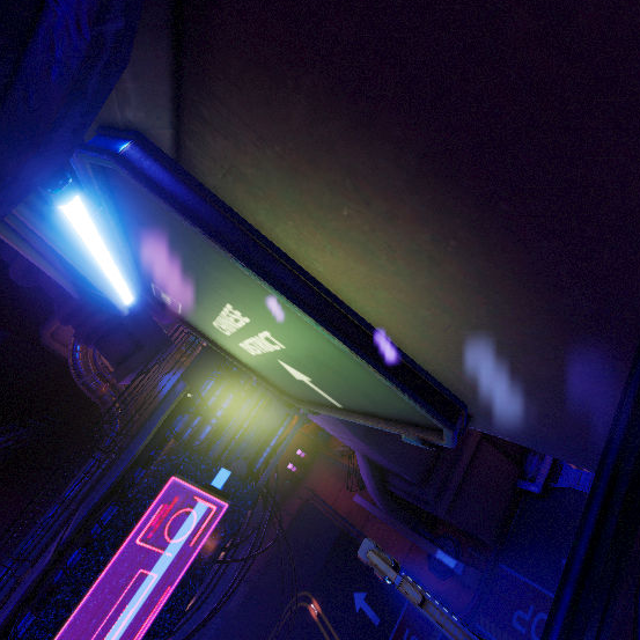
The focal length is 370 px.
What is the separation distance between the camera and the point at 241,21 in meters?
2.42

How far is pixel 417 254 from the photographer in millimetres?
3324

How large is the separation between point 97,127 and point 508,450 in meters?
20.5

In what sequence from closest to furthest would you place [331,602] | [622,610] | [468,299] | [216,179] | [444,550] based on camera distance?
[622,610] < [468,299] < [216,179] < [444,550] < [331,602]

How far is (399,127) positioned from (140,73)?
2233 mm

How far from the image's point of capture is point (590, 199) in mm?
2068

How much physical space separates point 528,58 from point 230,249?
9.10 feet

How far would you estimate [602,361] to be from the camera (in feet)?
10.1

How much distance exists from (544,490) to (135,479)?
1724cm

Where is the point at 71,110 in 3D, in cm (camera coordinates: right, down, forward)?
(-72, -60, 108)

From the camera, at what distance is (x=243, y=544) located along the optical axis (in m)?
35.6

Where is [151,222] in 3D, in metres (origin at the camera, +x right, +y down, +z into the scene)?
(-2.18, -1.25, 4.82)

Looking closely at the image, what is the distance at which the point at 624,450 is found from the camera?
149 centimetres

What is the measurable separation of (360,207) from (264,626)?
33533 mm

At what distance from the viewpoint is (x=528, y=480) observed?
17.6 meters

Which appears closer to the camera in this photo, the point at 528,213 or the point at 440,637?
the point at 528,213

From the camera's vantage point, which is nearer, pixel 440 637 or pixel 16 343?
pixel 440 637

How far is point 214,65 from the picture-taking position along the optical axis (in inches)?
113

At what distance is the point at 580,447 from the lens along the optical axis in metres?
4.60

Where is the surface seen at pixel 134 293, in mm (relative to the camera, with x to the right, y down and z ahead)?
(-7076, -1006, 14249)

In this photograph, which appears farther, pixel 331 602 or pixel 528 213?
pixel 331 602

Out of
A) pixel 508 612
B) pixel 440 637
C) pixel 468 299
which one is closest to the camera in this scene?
pixel 468 299

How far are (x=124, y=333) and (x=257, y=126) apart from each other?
44.2ft
